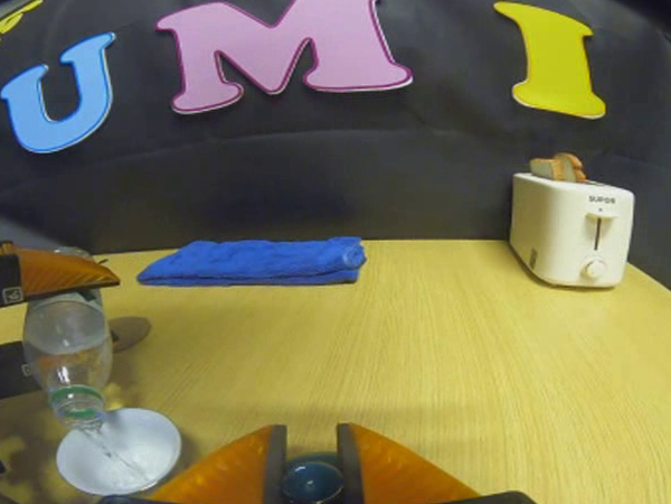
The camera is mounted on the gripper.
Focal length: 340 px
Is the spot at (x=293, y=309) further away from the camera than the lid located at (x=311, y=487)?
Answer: yes
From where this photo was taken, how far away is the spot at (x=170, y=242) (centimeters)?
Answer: 65.6 centimeters
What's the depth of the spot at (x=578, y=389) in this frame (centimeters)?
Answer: 19.6 centimeters
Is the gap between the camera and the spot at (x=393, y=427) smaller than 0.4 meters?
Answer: yes
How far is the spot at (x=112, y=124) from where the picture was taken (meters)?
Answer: 0.503 meters
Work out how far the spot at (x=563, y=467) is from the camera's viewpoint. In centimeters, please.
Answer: 12.7 centimeters
